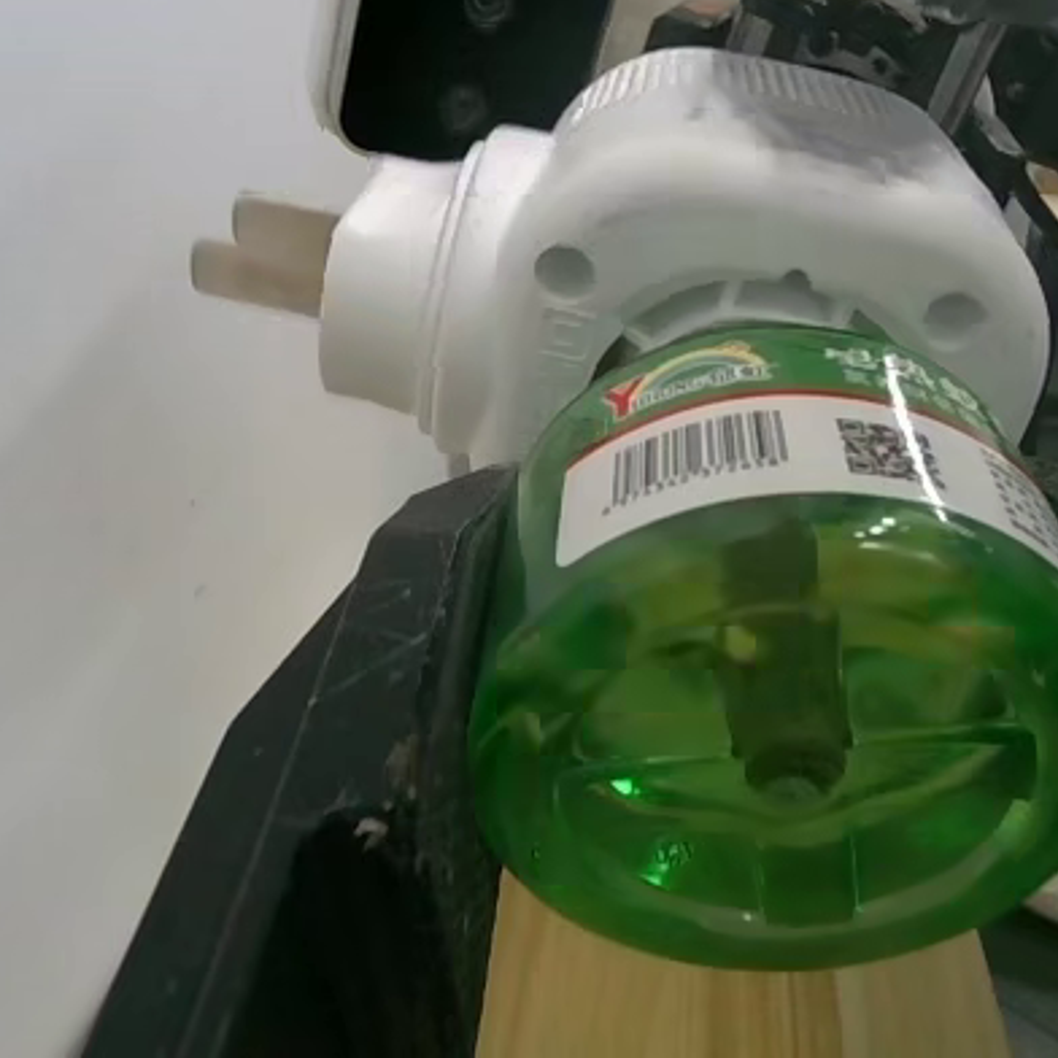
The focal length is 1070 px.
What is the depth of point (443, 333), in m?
0.12
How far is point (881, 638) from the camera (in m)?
0.07
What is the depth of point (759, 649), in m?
0.07
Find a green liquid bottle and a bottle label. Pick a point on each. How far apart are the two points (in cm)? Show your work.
Green liquid bottle: at (797, 713), depth ~ 6.7 cm
Bottle label: at (797, 411), depth ~ 7.0 cm
Gap in the image plane ~ 1.9 cm
Depth gap = 7.0 - 6.7 = 0.3 cm
Distance = sqrt(gap in the image plane**2 + depth gap**2) = sqrt(1.9**2 + 0.3**2) = 1.9 cm
